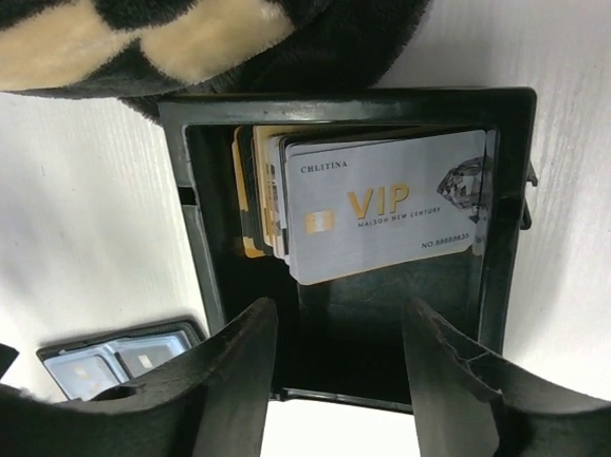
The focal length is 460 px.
<question>tool tip to the black shallow tray at (339, 348), distance please</question>
<answer>13 cm</answer>
